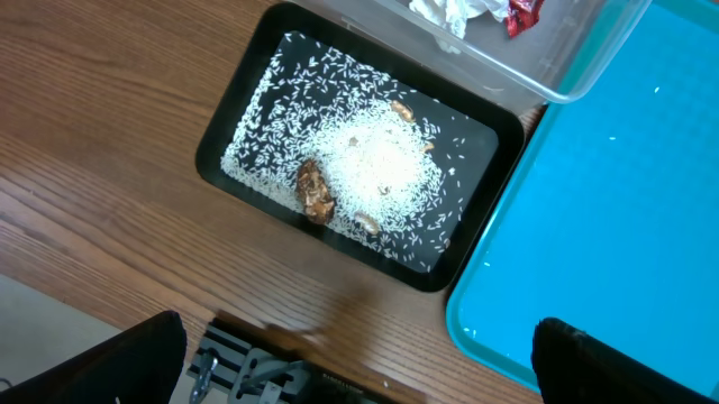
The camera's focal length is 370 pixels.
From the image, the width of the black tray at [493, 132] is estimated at 19.6 centimeters.
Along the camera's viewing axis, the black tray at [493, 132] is 36.9 centimeters out.
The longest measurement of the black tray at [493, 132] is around 28.4 centimeters.
